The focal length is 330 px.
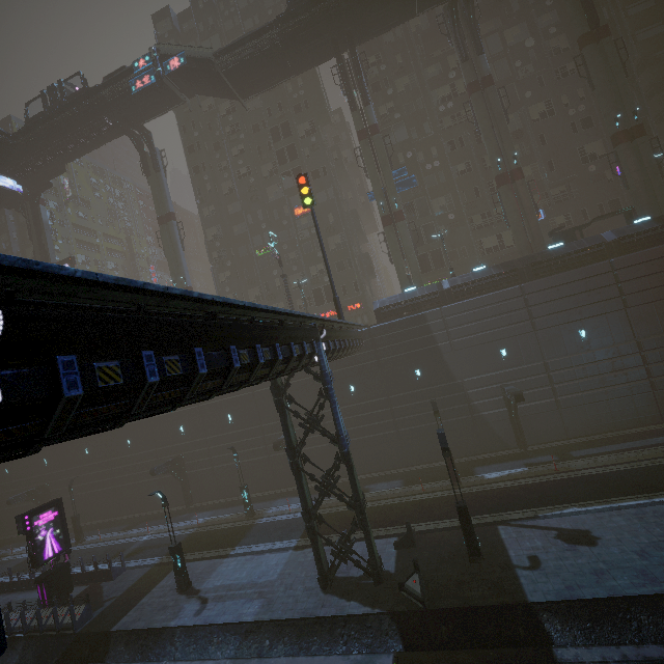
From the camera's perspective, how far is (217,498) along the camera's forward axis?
31766 mm

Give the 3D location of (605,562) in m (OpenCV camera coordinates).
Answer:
(10.50, 8.87, 12.75)

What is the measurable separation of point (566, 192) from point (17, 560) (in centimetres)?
6306

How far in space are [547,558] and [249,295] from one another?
126 ft

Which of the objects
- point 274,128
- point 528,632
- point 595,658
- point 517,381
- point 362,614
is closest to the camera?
point 595,658

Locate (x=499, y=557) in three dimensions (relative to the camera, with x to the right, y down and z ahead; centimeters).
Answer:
(731, 984, 1448)

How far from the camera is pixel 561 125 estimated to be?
34500mm

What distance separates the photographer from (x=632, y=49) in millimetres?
33031

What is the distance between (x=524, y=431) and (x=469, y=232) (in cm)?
2171

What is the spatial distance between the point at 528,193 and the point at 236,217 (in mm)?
33567

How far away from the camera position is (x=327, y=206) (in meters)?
40.9

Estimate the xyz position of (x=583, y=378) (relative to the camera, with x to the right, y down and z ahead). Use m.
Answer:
(18.35, 3.37, 24.22)

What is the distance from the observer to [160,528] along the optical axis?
28266mm

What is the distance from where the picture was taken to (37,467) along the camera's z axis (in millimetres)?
37469

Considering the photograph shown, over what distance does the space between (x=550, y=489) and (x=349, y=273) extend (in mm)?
28599

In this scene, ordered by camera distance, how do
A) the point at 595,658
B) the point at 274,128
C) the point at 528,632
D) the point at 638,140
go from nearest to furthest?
the point at 595,658 → the point at 528,632 → the point at 638,140 → the point at 274,128

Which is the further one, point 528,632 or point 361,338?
point 361,338

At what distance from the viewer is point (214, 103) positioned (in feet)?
148

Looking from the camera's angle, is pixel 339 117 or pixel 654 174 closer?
pixel 654 174

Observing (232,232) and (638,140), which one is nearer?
(638,140)

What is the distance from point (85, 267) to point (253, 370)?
67.1 metres

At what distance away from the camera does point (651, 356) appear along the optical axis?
23.1 m

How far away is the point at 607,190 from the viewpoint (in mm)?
33438
